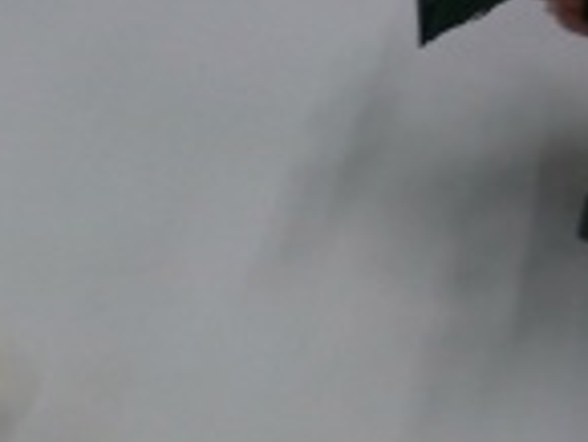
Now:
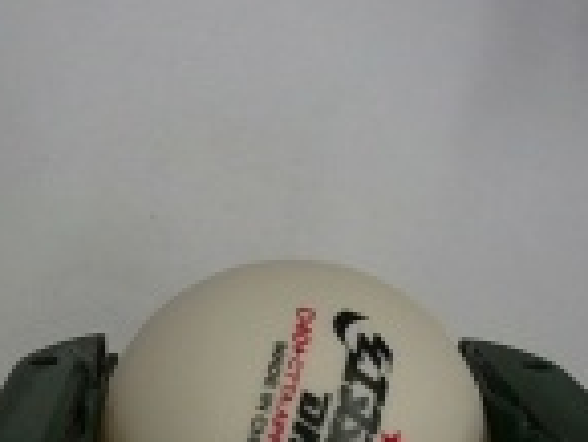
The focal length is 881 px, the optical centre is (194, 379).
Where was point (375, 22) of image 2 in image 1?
[340, 398]
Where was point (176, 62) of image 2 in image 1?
[213, 420]
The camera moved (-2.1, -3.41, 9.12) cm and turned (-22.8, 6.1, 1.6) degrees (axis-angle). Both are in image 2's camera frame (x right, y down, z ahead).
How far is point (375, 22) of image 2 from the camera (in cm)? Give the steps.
Match in image 1: (340, 398)
Lens distortion: small
Without the rotation = (340, 398) rotated by (22.8, -6.1, -1.6) degrees = (246, 29)
Parallax in x = 246 − 375 = -129 px
Pixels from centre = 246 − 194 = 52 px
Depth = (focal length × move right − pixels from centre × move ahead) ÷ parallax = (881 × (-2.1) − 52 × 9.12) ÷ (-129) = (-1850.1 − 474.24) ÷ (-129) = -2324.34 ÷ (-129) = 18.0 cm
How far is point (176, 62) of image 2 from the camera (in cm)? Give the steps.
Match in image 1: (213, 420)
Lens distortion: small
Without the rotation = (213, 420) rotated by (22.8, -6.1, -1.6) degrees = (112, 56)
Parallax in x = 112 − 176 = -64 px
Pixels from centre = 112 − 194 = -82 px
Depth = (focal length × move right − pixels from centre × move ahead) ÷ parallax = (881 × (-2.1) − (-82) × 9.12) ÷ (-64) = (-1850.1 − (-747.84)) ÷ (-64) = -1102.26 ÷ (-64) = 17.2 cm
